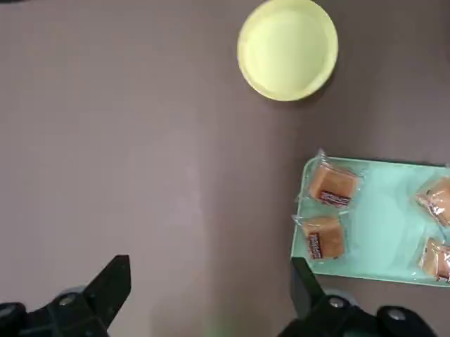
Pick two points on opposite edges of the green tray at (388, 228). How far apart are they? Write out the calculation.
True span ~ 26.6 cm
Opposite edges: (369, 279), (381, 161)
Apparent span = sqrt((381 - 369)**2 + (279 - 161)**2) = 119 px
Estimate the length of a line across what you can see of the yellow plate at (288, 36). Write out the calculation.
True span ~ 18.7 cm
Opposite edges: (238, 50), (337, 50)
Apparent span = 337 - 238 = 99 px
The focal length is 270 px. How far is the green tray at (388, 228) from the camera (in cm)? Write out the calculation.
Depth = focal length * true span / apparent span = 270 * 26.6 / 119 = 60.4 cm
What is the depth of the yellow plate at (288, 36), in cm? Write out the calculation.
Depth = focal length * true span / apparent span = 270 * 18.7 / 99 = 51.0 cm
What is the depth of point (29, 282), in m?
0.679
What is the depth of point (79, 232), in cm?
64.1
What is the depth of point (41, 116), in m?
0.591
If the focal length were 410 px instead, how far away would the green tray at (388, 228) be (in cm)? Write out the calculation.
Depth = focal length * true span / apparent span = 410 * 26.6 / 119 = 91.6 cm
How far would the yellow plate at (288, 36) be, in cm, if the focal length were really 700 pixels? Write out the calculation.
Depth = focal length * true span / apparent span = 700 * 18.7 / 99 = 132.2 cm
